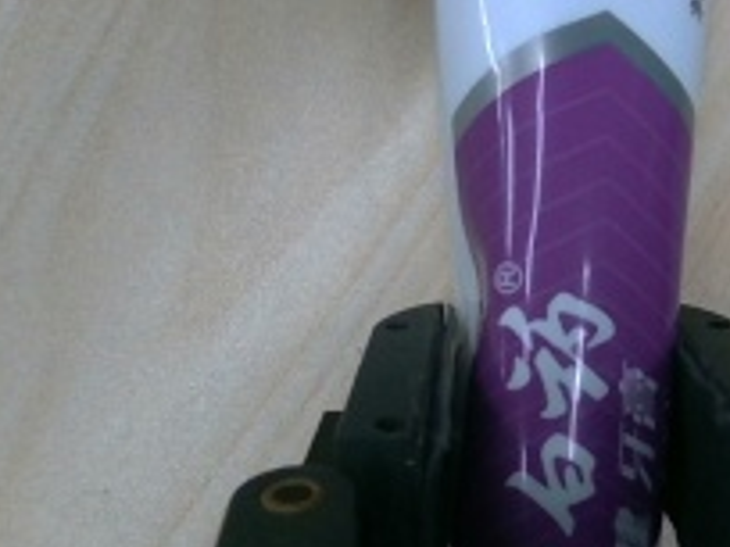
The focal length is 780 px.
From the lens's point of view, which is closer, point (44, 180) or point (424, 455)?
point (424, 455)

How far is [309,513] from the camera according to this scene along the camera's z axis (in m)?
0.065

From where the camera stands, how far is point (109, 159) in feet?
0.402

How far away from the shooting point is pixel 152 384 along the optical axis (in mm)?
119

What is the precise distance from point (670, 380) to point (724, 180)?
0.044 m

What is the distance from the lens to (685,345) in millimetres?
80

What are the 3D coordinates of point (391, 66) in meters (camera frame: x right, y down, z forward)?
(0.004, -0.031, 0.118)

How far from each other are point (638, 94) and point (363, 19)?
53 mm

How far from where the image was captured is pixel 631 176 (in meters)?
0.078

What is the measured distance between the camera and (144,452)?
0.118 m

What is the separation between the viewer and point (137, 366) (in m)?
0.120

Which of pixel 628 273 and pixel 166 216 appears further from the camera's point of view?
pixel 166 216

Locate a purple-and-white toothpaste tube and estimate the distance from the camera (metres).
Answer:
(574, 241), 0.078 metres

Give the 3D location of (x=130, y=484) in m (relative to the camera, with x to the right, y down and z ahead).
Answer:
(-0.033, 0.031, 0.118)

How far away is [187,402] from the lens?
11.8 centimetres

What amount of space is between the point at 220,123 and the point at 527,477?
72mm
